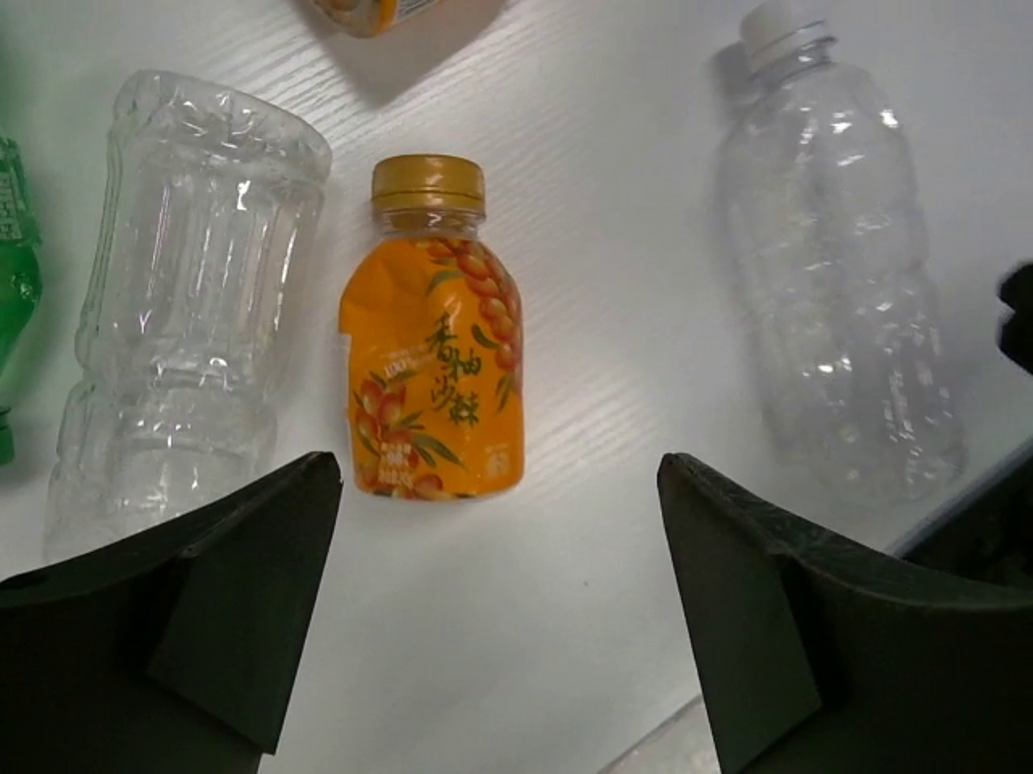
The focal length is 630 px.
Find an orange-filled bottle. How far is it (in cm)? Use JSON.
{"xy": [431, 318], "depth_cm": 20.2}
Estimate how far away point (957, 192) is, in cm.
31.1
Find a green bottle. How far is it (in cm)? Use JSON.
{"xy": [20, 233], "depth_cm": 18.7}
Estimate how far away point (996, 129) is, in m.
0.311
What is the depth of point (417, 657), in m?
0.279
